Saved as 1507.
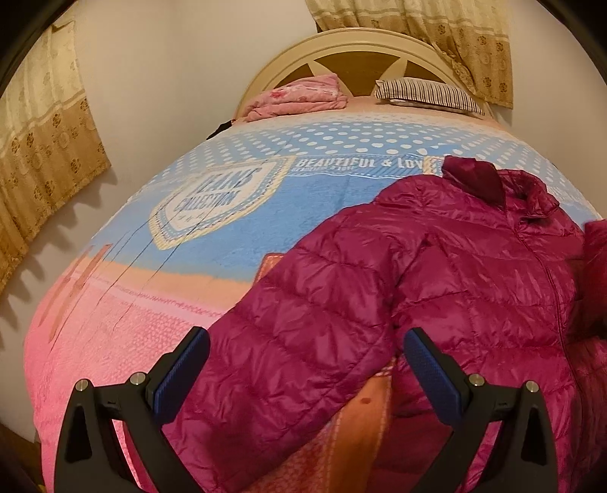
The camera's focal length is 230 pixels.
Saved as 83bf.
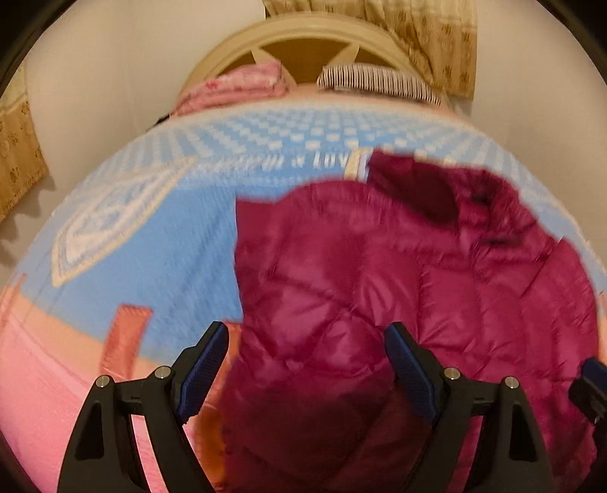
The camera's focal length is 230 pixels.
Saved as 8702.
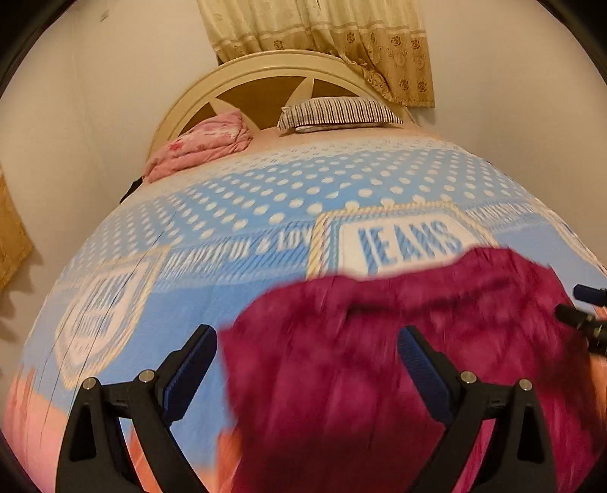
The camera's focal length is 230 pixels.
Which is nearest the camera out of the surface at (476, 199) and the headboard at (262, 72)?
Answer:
The surface at (476, 199).
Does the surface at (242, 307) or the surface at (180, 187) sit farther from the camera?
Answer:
The surface at (180, 187).
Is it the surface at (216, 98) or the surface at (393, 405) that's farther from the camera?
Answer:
The surface at (216, 98).
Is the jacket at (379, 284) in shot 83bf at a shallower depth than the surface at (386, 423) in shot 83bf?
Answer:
No.
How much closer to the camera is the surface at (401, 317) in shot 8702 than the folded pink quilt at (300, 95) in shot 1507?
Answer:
0.769 meters.
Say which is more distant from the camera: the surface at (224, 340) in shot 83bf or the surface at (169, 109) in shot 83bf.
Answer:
The surface at (169, 109) in shot 83bf.
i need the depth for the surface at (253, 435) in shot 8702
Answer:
Roughly 0.148 meters.
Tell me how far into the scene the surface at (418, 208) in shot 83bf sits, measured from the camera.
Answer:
Roughly 0.223 meters.
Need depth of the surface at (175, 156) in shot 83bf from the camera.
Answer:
Roughly 0.445 meters.
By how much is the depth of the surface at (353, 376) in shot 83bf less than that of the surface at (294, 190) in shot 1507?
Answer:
0.273 meters.
